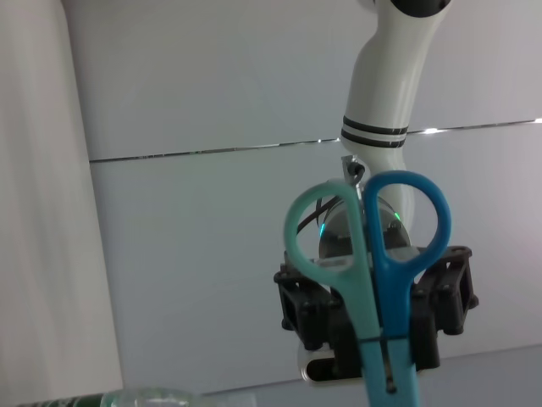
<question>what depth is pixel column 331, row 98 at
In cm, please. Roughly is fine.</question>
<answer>around 77 centimetres</answer>
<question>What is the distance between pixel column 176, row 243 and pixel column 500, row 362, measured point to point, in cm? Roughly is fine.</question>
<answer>around 59 centimetres</answer>
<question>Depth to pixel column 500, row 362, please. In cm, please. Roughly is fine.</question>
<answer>around 89 centimetres</answer>
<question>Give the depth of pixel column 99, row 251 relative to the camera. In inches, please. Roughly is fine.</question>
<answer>around 29 inches</answer>
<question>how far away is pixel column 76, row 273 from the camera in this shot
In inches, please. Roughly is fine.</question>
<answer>around 24 inches</answer>
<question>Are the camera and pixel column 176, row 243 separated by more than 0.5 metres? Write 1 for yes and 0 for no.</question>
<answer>1</answer>
